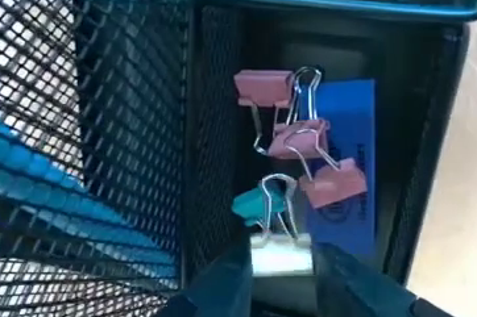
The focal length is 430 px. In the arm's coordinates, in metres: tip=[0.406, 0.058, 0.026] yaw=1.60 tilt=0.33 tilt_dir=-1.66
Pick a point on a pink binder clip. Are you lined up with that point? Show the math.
Pink binder clip: pixel (337, 183)
Spot straight below the gripper: (294, 226)
Error right in the picture ≈ 0.012 m
Error up in the picture ≈ 0.017 m
Picture right, in the arm's axes = (cos(yaw), sin(yaw)) = (cos(1.60), sin(1.60)) = (-0.029, 1.000)
Picture up, in the arm's axes = (-sin(yaw), cos(yaw)) = (-1.000, -0.029)
Move = error right * picture right + error up * picture up = 0.012 * (-0.029, 1.000) + 0.017 * (-1.000, -0.029) = (-0.017, 0.012) m
Goal = tip + move = (0.406, 0.058) + (-0.017, 0.012) = (0.389, 0.070) m
Distance to move = sqrt((-0.017)^2 + 0.012^2) = 0.021 m
Lined up (within 0.02 m)? 0.021 >= 0.02, so no
